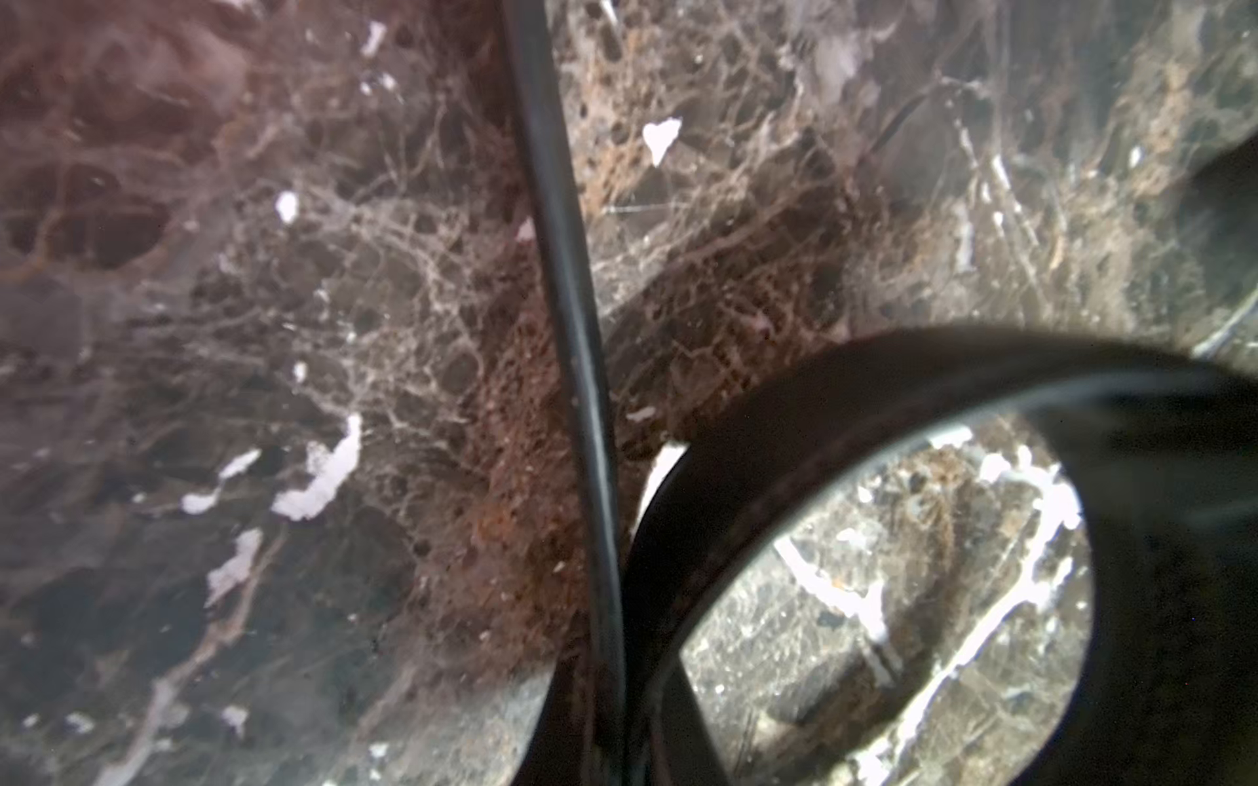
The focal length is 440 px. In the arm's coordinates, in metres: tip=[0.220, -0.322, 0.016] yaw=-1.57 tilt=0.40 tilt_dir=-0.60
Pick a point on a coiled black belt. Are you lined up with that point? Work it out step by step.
Coiled black belt: pixel (626, 716)
Spot straight below the gripper: (619, 633)
Offset right in the image ≈ -0.005 m
Offset up in the image ≈ 0.003 m
Image right, in the arm's axes = (cos(yaw), sin(yaw)) = (cos(-1.57), sin(-1.57)) = (0.001, -1.000)
Image up, in the arm's axes = (-sin(yaw), cos(yaw)) = (1.000, 0.001)
Move = offset right × image right + offset up × image up = -0.005 × (0.001, -1.000) + 0.003 × (1.000, 0.001) = (0.003, 0.005) m
Goal = tip + move = (0.220, -0.322) + (0.003, 0.005) = (0.223, -0.317) m
Distance to move = √(0.003² + 0.005²) = 0.006 m
Lined up (within 0.02 m)? 0.006 < 0.02, so yes
